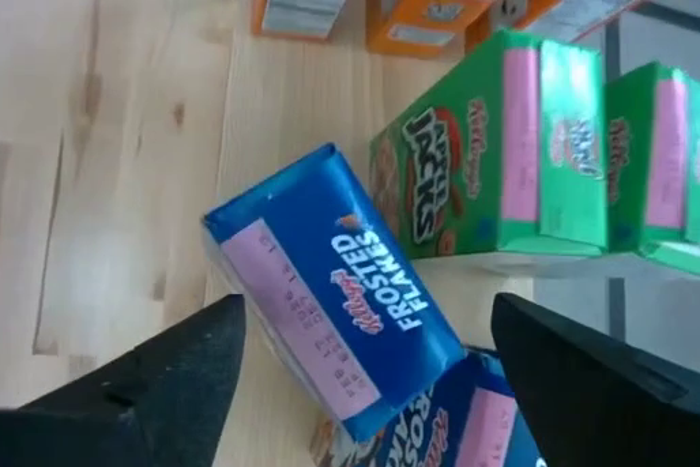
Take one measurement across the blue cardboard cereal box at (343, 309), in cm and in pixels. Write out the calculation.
Actual size ≈ 6.8 cm
Endpoints: (263, 181), (405, 406)
Size in the image = √((405 - 263)² + (406 - 181)²) = 266 px
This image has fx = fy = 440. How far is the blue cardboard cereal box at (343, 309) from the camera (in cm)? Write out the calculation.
Distance = focal length · actual size / size in the image = 440 · 6.8 / 266 = 11.2 cm
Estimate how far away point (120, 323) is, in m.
0.342
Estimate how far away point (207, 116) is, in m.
0.375
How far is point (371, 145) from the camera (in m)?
0.255
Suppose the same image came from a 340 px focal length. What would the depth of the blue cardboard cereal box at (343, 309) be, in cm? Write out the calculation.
Distance = focal length · actual size / size in the image = 340 · 6.8 / 266 = 8.7 cm
